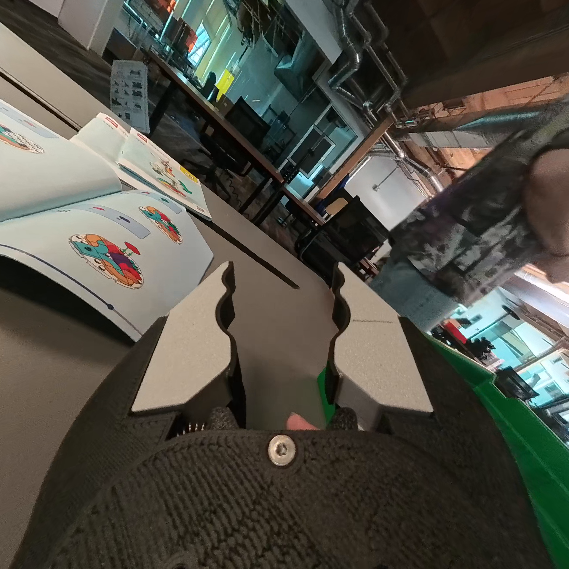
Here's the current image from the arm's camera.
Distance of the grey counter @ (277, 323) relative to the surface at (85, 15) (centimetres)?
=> It comes to 570.4 cm.
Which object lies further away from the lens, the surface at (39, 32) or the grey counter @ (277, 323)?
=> It's the surface at (39, 32).
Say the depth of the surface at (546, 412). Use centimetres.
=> Estimated at 115.3 cm.
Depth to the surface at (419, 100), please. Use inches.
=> Close to 151.3 in.
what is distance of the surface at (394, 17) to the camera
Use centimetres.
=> It's about 326.3 cm away.
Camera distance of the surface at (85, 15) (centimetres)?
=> The depth is 339.1 cm.
